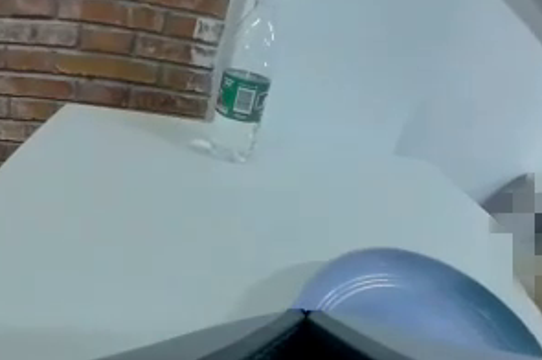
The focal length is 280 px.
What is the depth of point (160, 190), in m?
0.28
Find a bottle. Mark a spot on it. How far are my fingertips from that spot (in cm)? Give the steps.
Where the fingertips would meet: pixel (322, 308), depth ≈ 11.0 cm
Bottle: pixel (245, 85), depth ≈ 32.3 cm
Forward = object depth − fingertip depth = 32.3 − 11.0 = 21.3 cm
Right of the fingertips ≈ -7.9 cm
Down from the fingertips ≈ -17.0 cm
Distance = √(forward² + right² + down²) = √(21.3² + (-7.9)² + (-17.0)²) = 28.4 cm
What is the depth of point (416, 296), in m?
0.25
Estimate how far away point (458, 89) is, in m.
0.89
